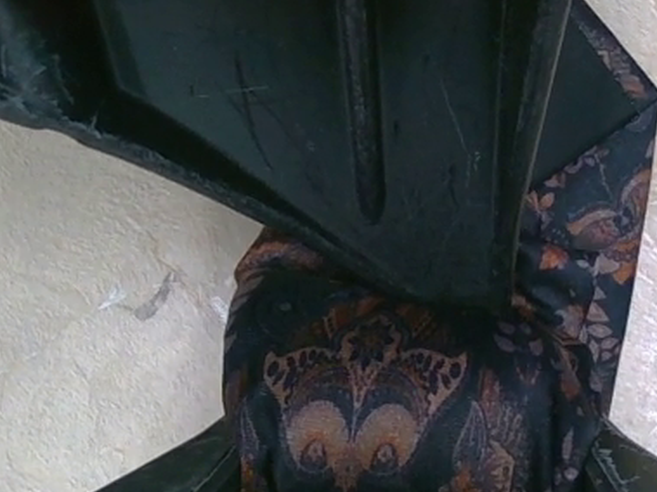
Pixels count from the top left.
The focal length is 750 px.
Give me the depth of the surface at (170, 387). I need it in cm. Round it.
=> 16 centimeters.
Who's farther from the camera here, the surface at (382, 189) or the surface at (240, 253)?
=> The surface at (240, 253).
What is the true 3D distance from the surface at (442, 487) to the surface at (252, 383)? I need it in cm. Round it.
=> 3 centimeters.
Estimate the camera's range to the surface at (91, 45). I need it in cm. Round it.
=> 10 centimeters.
